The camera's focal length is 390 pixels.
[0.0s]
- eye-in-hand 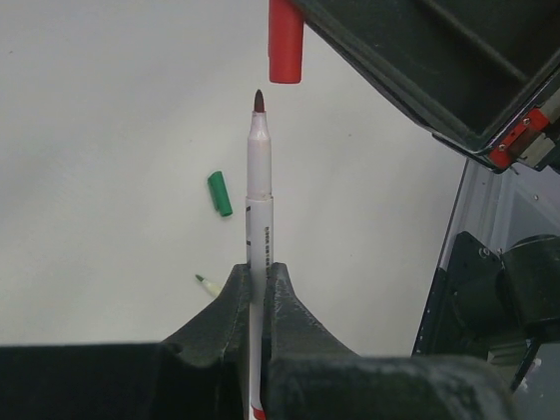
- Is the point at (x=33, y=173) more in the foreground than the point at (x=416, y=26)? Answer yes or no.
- no
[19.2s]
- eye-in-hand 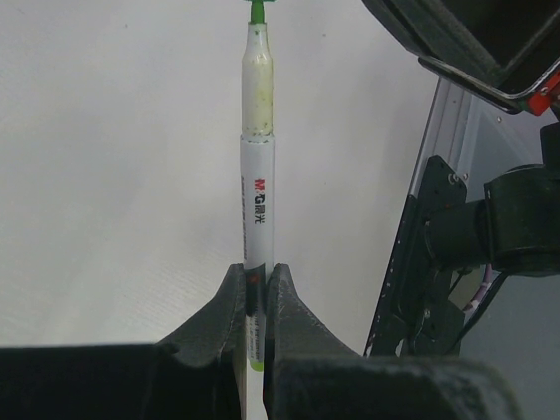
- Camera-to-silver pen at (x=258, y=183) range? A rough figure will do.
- The range from the camera to the silver pen at (x=258, y=183) is 12 cm.
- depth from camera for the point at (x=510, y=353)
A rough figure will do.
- The point at (x=510, y=353) is at a depth of 49 cm.
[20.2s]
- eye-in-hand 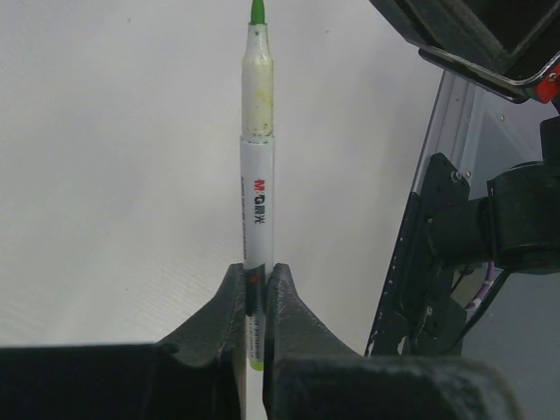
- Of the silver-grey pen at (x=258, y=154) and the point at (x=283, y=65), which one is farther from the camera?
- Between the point at (x=283, y=65) and the silver-grey pen at (x=258, y=154), the object deeper in the scene is the point at (x=283, y=65).
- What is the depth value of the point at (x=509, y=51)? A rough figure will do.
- Relative to the camera, the point at (x=509, y=51) sits at a depth of 9 cm.
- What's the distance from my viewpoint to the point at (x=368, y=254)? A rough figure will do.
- Looking through the camera, the point at (x=368, y=254) is about 36 cm away.
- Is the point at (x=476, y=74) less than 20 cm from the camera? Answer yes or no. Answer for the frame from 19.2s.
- yes
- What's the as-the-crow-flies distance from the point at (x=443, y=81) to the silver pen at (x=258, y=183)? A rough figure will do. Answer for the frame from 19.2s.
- The point at (x=443, y=81) and the silver pen at (x=258, y=183) are 48 cm apart.
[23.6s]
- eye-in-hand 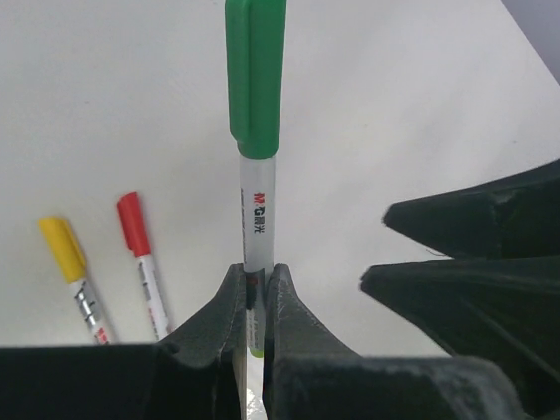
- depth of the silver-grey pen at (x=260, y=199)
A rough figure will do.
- From where the picture was taken, the silver-grey pen at (x=260, y=199) is about 11 cm away.
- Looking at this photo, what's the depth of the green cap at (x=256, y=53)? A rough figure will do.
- The distance from the camera to the green cap at (x=256, y=53) comes out to 8 cm.
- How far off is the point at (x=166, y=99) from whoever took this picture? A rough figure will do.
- In camera coordinates, the point at (x=166, y=99) has a depth of 28 cm.
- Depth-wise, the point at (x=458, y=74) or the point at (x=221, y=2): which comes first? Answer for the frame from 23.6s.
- Of the point at (x=458, y=74) and the point at (x=221, y=2), the shallower in depth is the point at (x=221, y=2).
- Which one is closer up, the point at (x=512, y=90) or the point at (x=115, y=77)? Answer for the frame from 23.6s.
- Measured from the camera, the closer of the point at (x=512, y=90) and the point at (x=115, y=77) is the point at (x=115, y=77).
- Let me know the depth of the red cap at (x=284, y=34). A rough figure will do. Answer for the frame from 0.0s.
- The depth of the red cap at (x=284, y=34) is 12 cm.
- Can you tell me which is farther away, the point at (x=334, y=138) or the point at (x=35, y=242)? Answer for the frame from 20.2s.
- Looking at the point at (x=334, y=138) and the point at (x=35, y=242), the one further back is the point at (x=334, y=138).
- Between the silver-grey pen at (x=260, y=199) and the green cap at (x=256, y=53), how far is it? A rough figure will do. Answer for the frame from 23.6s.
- In the real scene, the green cap at (x=256, y=53) and the silver-grey pen at (x=260, y=199) are separated by 4 cm, point to point.
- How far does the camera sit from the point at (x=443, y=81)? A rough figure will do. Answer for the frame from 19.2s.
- Measured from the camera, the point at (x=443, y=81) is 51 cm away.
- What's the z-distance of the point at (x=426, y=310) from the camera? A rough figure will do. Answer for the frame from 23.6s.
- From where the picture was taken, the point at (x=426, y=310) is about 15 cm away.
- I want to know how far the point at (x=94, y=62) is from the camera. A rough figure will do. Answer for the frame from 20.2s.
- The distance from the camera to the point at (x=94, y=62) is 24 cm.
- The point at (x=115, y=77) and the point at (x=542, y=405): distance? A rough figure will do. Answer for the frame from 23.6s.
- Measured in 3D, the distance from the point at (x=115, y=77) to the point at (x=542, y=405) is 30 cm.
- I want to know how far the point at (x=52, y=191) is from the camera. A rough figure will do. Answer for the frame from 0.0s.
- Measured from the camera, the point at (x=52, y=191) is 30 cm away.
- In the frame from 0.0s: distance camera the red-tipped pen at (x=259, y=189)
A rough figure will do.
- Seen from the camera, the red-tipped pen at (x=259, y=189) lies at a depth of 13 cm.
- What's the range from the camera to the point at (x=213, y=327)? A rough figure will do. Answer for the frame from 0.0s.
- The camera sees the point at (x=213, y=327) at a depth of 9 cm.
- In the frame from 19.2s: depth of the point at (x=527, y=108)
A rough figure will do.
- Looking through the camera, the point at (x=527, y=108) is about 10 cm away.
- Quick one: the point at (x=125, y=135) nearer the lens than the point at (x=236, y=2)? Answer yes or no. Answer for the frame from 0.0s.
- yes
